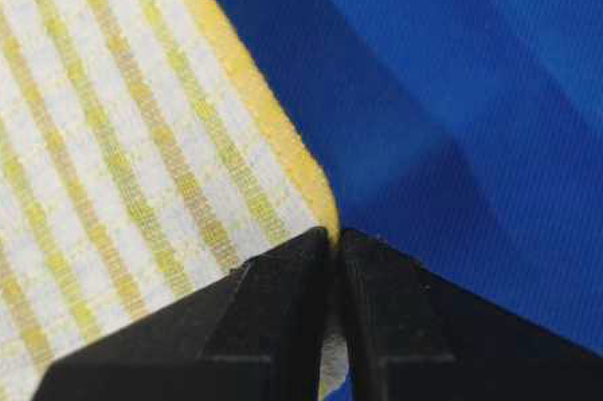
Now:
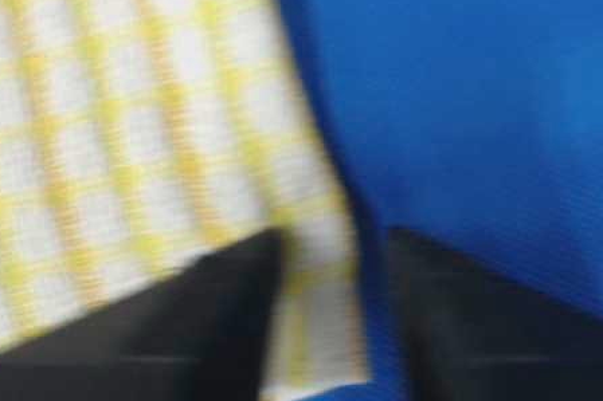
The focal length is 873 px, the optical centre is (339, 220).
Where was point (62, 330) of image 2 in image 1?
on the gripper
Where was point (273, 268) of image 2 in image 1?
on the gripper
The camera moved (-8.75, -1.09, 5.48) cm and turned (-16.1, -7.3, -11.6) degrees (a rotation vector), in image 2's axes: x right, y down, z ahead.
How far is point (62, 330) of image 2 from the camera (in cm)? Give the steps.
Match in image 1: it moves with the camera, so can't triangulate
Depth by eye ≈ 9.7 cm
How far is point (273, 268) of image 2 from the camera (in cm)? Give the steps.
Match in image 1: it moves with the camera, so can't triangulate
Depth by eye ≈ 13.7 cm
